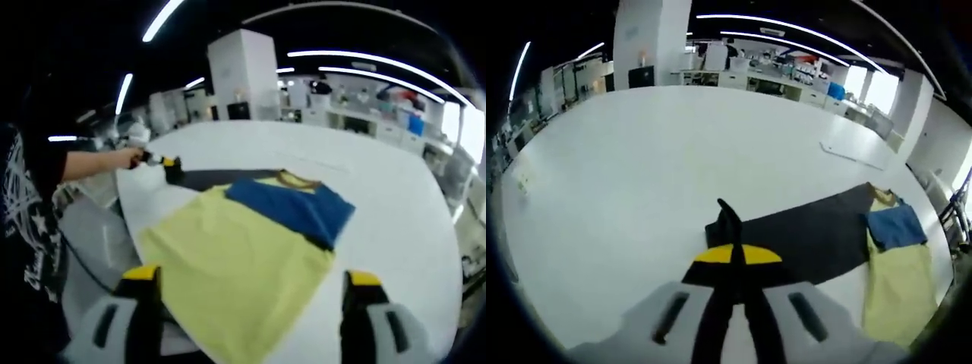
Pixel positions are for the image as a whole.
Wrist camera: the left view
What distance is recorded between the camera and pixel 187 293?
0.688 feet

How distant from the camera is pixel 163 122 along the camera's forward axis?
4.884 meters

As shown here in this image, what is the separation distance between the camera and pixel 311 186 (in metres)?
0.403

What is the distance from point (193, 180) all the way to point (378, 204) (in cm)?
56.5

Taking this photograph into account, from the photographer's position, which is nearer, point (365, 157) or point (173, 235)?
point (173, 235)

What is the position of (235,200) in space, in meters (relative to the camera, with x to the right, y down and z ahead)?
(-0.035, 0.013, 0.395)

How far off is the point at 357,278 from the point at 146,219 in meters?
0.465

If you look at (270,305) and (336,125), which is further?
(336,125)

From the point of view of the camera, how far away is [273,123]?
1156 millimetres

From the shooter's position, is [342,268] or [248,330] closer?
[248,330]

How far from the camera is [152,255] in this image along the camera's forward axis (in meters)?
0.275

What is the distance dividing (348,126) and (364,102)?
122.92 inches

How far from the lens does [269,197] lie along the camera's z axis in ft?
1.255

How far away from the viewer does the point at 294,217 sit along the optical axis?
32.0 centimetres

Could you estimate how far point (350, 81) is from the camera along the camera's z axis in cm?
410.0

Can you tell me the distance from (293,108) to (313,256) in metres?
2.581

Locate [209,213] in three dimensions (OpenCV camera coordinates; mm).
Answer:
(-92, 43, 365)
